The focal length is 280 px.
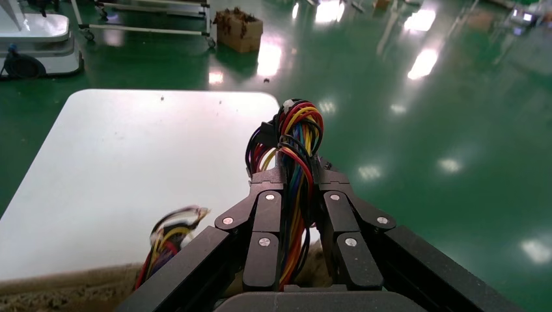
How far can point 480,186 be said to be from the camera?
1.816 m

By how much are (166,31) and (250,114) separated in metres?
2.313

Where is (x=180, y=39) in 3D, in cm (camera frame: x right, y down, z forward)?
(-92.9, -113.9, 269.8)

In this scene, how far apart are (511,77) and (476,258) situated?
2.878 metres

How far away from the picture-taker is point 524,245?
1526 millimetres

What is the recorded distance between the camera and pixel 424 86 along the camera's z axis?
8.976 ft

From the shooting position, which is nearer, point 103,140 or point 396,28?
point 103,140

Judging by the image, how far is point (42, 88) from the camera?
1.834m

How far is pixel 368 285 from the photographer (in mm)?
75

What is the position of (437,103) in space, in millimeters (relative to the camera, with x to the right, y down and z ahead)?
(1426, -495, 2516)

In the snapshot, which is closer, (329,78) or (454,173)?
(454,173)

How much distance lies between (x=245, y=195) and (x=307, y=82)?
2.003 meters

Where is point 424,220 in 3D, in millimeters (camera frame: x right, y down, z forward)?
(798, 337, 1542)

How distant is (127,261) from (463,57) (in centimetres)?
419.5

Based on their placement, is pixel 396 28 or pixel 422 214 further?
pixel 396 28

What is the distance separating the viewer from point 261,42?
2.920 m

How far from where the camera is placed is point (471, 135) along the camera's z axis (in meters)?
2.229

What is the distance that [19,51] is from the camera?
68.44 inches

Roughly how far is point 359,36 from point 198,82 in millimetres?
2278

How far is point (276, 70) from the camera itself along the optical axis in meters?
2.523

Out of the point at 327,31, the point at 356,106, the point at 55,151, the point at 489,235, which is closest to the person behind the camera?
the point at 55,151

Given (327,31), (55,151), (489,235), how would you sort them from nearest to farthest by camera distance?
(55,151)
(489,235)
(327,31)

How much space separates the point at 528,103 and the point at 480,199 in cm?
182.7
